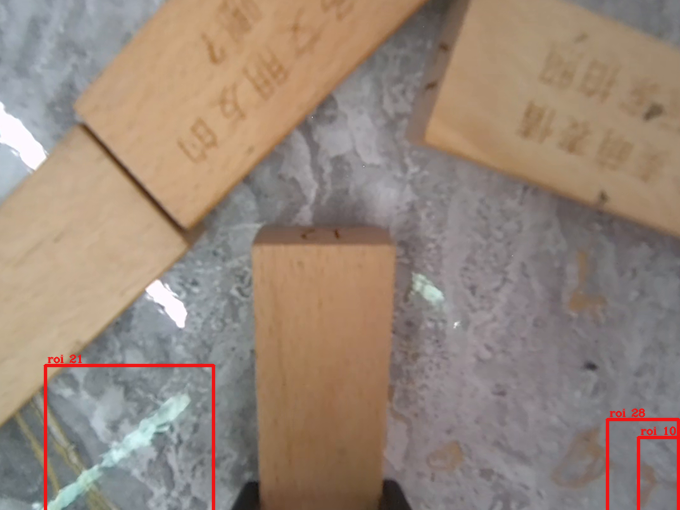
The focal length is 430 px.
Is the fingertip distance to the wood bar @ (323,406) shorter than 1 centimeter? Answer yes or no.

no

